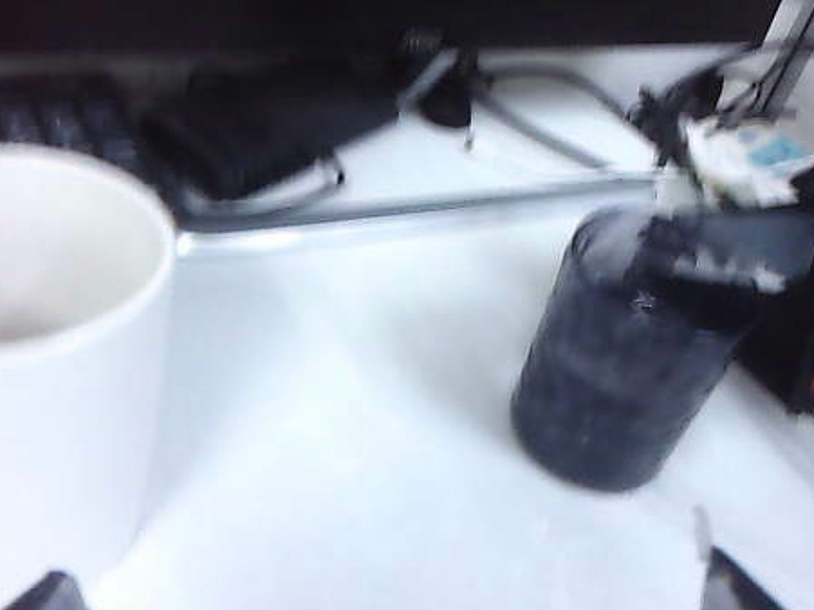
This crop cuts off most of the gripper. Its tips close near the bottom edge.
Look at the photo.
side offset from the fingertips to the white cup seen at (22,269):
12.8 cm left
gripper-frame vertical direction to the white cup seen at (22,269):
down
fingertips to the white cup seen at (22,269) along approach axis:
15.3 cm
